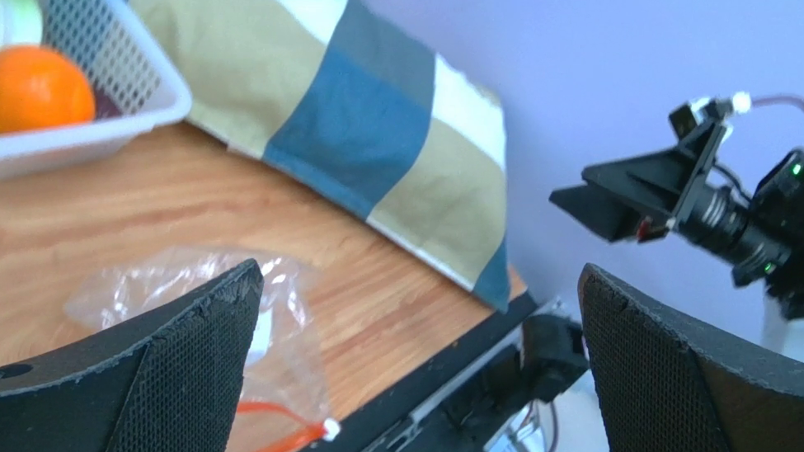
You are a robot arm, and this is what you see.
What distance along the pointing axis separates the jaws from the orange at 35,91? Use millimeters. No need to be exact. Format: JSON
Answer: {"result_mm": 255}
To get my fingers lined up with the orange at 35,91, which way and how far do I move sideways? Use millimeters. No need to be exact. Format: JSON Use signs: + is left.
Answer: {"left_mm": 306}
